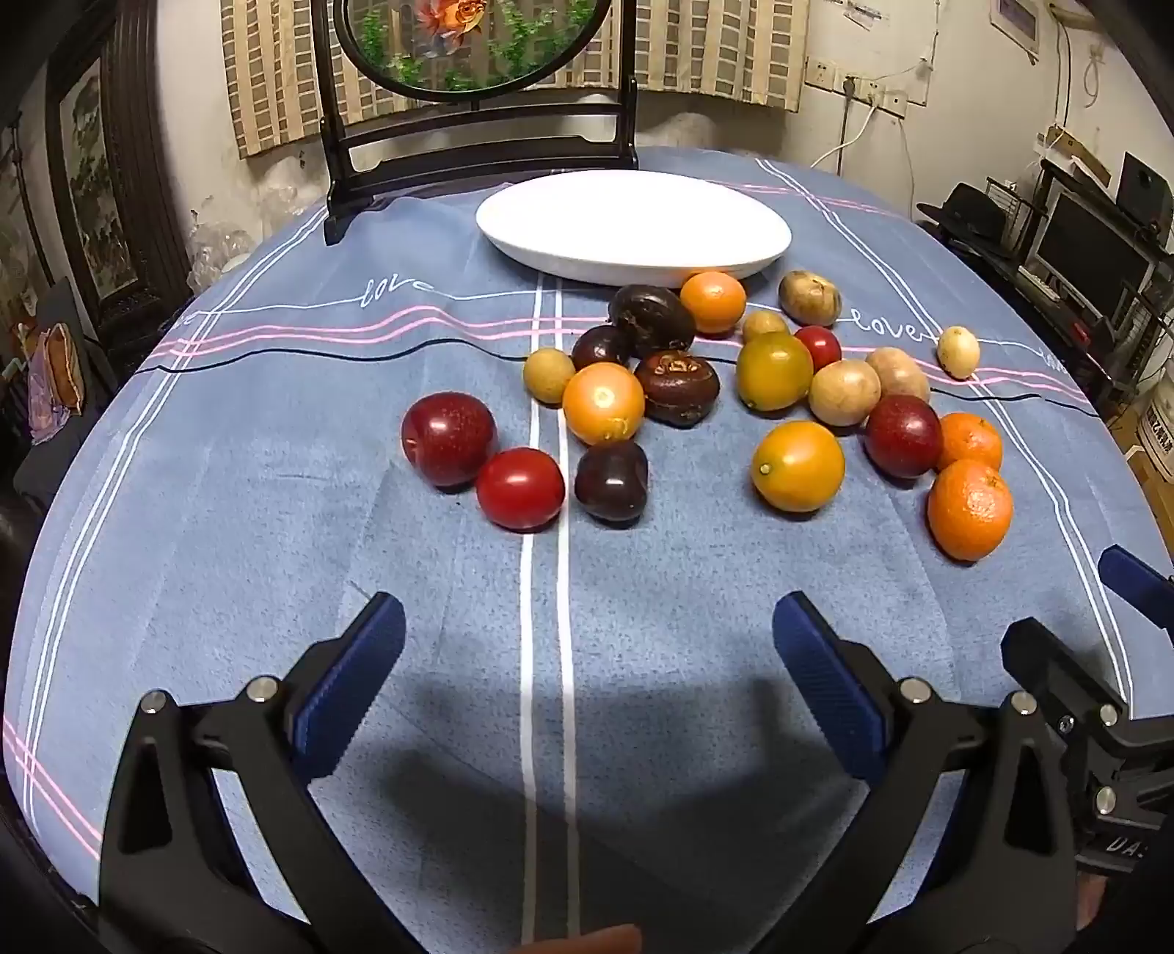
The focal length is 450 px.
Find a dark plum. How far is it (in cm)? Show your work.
Pixel: (611, 481)
Endpoints: (611, 442), (611, 525)
Size in the image = 525 - 442 = 83 px
Physical size ≈ 3.2 cm
Distance = focal length * physical size / size in the image = 450 * 3.2 / 83 = 17.3 cm
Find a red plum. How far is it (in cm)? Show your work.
Pixel: (450, 439)
Endpoints: (421, 476), (472, 395)
Size in the image = sqrt((472 - 421)^2 + (476 - 395)^2) = 96 px
Physical size ≈ 3.8 cm
Distance = focal length * physical size / size in the image = 450 * 3.8 / 96 = 17.8 cm
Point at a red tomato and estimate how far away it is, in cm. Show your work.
Pixel: (522, 489)
Endpoints: (477, 499), (564, 482)
Size in the image = sqrt((564 - 477)^2 + (499 - 482)^2) = 89 px
Physical size ≈ 3.3 cm
Distance = focal length * physical size / size in the image = 450 * 3.3 / 89 = 16.7 cm
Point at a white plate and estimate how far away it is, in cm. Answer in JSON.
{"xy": [514, 221], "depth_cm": 34.9}
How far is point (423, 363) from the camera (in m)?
0.233
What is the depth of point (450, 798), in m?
0.104
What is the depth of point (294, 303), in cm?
29.5
